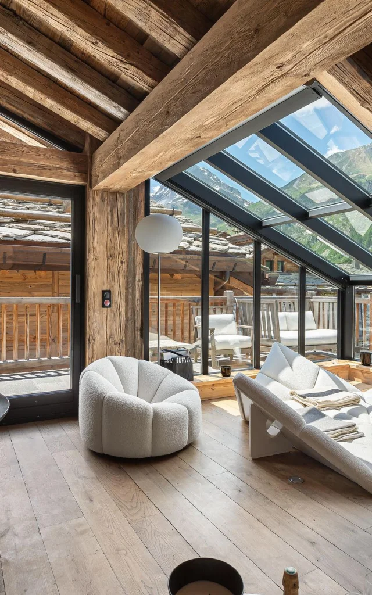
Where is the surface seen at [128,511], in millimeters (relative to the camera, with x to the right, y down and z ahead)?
(-317, 1184, 2262)

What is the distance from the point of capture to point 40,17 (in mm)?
2660

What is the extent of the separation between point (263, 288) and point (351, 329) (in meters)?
1.61

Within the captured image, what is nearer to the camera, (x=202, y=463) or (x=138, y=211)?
(x=202, y=463)

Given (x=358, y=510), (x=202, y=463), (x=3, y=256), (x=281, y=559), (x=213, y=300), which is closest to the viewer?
(x=281, y=559)

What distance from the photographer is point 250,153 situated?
3.87 meters

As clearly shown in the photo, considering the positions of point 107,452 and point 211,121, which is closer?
point 211,121

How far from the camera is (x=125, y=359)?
366 centimetres

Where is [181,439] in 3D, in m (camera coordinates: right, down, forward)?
(-0.03, 1.05, 3.00)

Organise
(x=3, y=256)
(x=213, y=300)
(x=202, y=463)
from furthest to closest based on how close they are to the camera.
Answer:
1. (x=213, y=300)
2. (x=3, y=256)
3. (x=202, y=463)

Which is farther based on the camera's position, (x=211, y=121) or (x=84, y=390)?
(x=84, y=390)

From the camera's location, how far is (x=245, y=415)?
3723 mm

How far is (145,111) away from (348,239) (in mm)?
3018

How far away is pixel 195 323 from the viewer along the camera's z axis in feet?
15.7

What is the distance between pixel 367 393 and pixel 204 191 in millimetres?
2704

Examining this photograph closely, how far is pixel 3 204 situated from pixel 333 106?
2906mm

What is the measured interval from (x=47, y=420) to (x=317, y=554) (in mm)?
2745

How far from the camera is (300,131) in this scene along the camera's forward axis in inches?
132

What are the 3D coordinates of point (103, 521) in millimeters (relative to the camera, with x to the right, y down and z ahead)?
(-438, 1186, 2158)

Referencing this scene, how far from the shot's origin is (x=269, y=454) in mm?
3012

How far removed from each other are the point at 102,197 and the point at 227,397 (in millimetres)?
2586

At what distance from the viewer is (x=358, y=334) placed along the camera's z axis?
5801 millimetres

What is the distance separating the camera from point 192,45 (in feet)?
7.56
